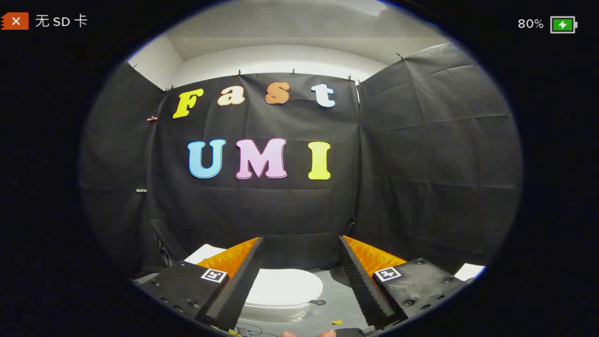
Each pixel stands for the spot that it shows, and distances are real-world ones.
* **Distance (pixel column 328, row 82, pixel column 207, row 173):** 53.2 in
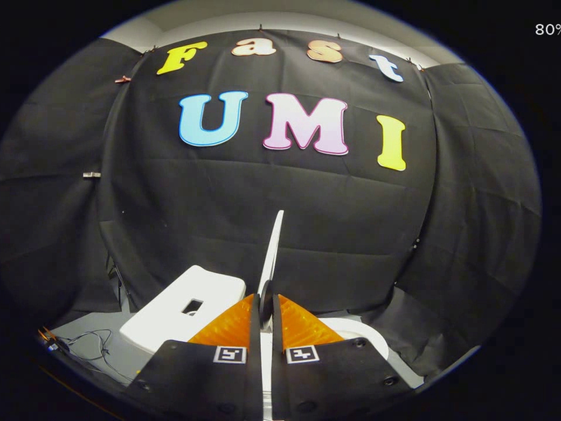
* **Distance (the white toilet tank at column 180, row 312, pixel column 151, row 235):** 29.3 in
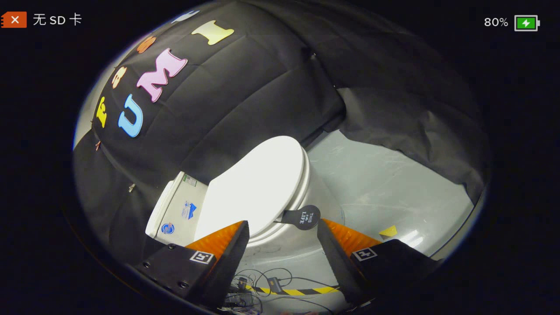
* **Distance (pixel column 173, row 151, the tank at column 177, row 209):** 24.4 in
